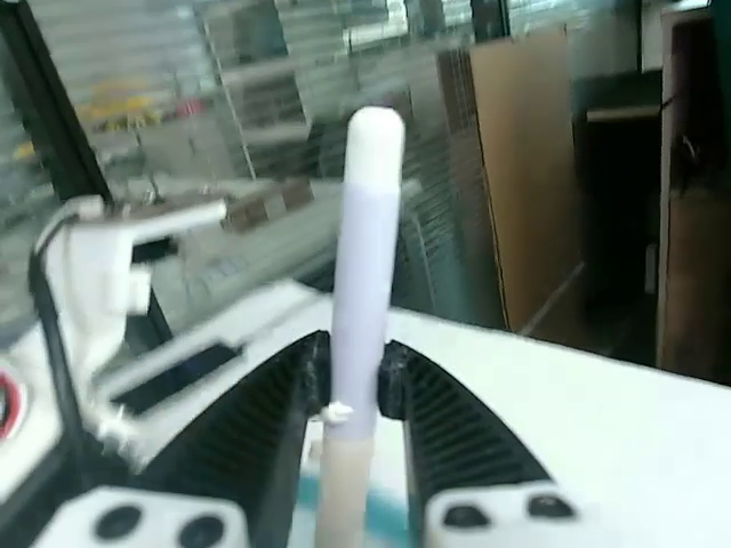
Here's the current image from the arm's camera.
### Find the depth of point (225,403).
~104 mm

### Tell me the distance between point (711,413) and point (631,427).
~57 mm

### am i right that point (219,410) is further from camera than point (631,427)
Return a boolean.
false

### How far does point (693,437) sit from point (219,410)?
~360 mm

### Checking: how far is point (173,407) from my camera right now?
~485 mm

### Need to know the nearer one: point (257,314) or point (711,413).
point (711,413)

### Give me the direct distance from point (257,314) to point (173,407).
~159 mm

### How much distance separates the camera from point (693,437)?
~350 mm

